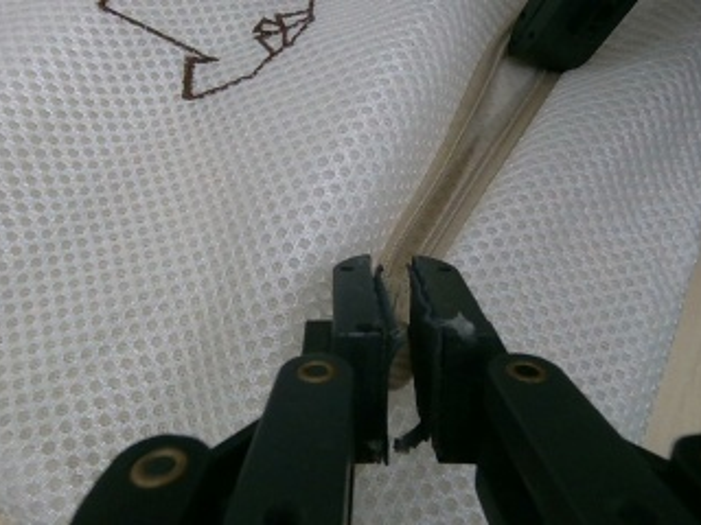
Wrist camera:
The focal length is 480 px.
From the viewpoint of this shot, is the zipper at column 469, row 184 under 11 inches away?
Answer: yes
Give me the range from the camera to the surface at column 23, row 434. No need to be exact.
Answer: 4 inches
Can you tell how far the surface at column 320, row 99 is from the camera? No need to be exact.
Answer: 5 inches
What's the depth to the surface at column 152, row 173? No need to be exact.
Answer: 5 inches
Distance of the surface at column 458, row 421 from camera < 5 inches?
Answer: yes
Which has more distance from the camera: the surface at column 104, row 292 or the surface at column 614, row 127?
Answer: the surface at column 614, row 127
